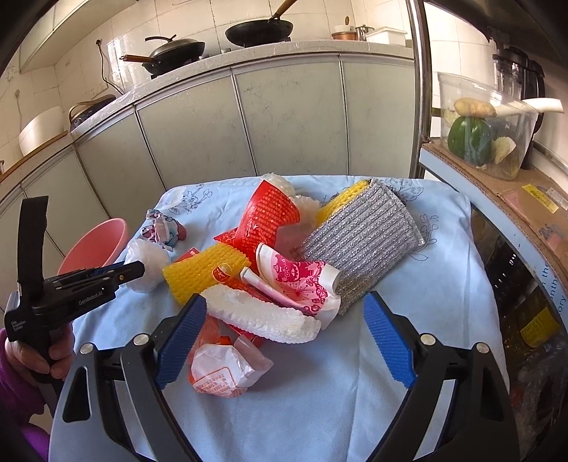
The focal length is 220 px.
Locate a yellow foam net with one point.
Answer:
(206,274)

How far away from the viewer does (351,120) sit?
2.495ft

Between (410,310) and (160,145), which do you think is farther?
(160,145)

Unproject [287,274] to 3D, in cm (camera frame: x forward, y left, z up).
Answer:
(18.1, -0.3, -3.3)

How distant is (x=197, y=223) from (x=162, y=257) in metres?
0.100

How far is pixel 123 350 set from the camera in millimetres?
56

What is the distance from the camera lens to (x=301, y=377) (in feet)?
0.471

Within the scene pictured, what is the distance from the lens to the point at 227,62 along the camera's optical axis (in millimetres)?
549

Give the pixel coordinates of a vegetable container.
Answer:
(486, 124)

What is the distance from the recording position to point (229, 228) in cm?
29.5

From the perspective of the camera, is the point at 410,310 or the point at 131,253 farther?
the point at 131,253

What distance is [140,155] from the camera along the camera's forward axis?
706mm

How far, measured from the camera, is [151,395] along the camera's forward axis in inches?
1.62

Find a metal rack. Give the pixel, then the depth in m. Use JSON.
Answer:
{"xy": [422, 107], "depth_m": 0.316}

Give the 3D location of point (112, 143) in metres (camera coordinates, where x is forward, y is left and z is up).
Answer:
(0.633, 0.708, 0.374)

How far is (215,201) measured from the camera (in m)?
0.353

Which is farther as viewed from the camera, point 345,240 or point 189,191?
point 189,191

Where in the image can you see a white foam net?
(259, 313)

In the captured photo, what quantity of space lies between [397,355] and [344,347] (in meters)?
0.098

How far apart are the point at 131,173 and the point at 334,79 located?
90.0cm

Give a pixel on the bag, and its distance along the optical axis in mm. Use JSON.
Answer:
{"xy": [151, 259], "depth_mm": 216}

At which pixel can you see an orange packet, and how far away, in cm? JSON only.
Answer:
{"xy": [220, 370], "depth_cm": 12.1}

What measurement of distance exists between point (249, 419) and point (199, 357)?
6.3 cm
